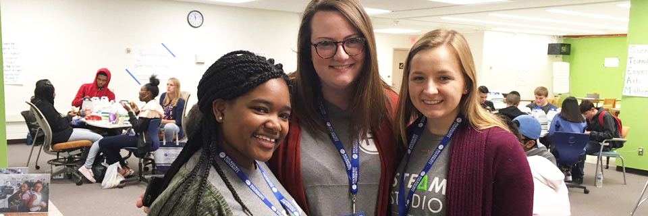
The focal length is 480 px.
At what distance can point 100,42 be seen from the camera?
28.4ft

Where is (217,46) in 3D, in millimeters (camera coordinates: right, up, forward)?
(-2205, 1267, 9992)

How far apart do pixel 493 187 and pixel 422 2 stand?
781cm

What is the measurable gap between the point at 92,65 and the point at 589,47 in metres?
15.6

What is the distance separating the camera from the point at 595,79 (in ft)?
54.6

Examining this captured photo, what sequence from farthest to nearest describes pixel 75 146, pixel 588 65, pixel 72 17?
pixel 588 65 → pixel 72 17 → pixel 75 146

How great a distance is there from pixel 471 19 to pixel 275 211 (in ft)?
37.5

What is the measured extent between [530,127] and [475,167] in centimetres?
295

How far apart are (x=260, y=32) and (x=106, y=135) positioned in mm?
4737

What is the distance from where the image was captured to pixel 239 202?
100 cm

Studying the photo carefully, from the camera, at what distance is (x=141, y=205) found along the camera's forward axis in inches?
48.1

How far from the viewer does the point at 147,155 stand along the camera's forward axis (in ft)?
20.6

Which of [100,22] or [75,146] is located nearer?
[75,146]

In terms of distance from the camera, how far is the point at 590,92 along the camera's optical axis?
1681 centimetres

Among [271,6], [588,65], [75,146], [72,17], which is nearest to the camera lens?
[75,146]

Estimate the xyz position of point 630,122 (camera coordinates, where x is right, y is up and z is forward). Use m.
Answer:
(4.76, -0.23, 7.48)

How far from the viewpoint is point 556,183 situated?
7.80 ft

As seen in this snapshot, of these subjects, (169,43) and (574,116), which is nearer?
(574,116)

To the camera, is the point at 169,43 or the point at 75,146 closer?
the point at 75,146

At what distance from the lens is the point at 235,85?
105 centimetres

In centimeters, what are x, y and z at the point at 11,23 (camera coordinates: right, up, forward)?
(-508, 137, 784)

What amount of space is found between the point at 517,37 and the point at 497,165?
50.4ft

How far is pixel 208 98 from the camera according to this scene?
1.08 m
